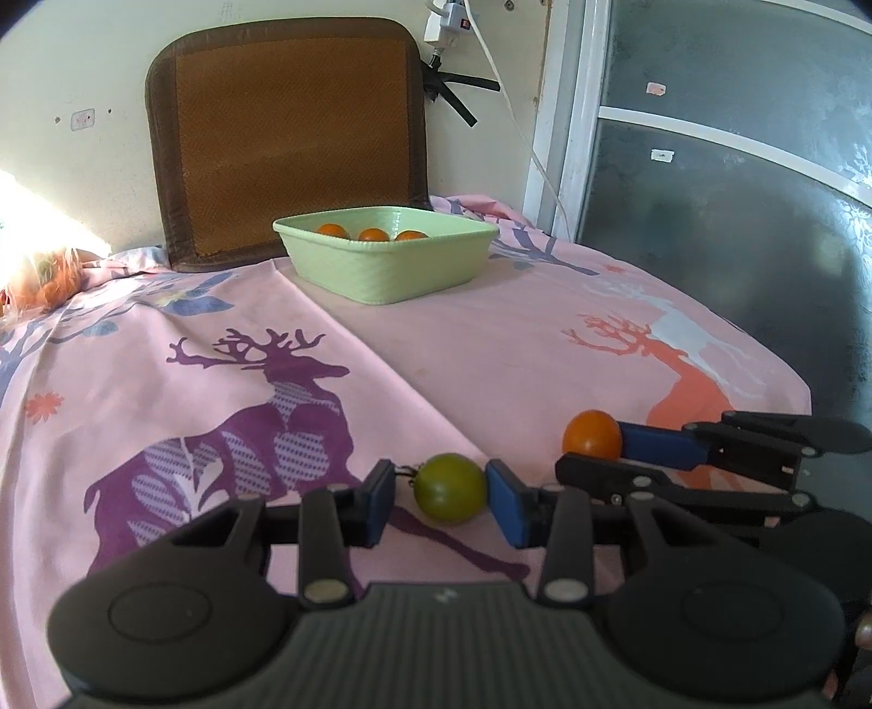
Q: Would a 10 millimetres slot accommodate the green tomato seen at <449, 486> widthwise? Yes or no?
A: No
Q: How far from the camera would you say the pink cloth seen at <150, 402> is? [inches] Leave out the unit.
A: 7.1
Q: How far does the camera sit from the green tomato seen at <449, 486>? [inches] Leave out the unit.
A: 5.3
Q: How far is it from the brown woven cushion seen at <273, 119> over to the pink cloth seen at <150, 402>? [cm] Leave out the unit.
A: 40.5
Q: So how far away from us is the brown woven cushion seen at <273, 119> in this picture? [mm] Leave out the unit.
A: 401
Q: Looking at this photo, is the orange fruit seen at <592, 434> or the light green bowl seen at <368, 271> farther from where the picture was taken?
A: light green bowl
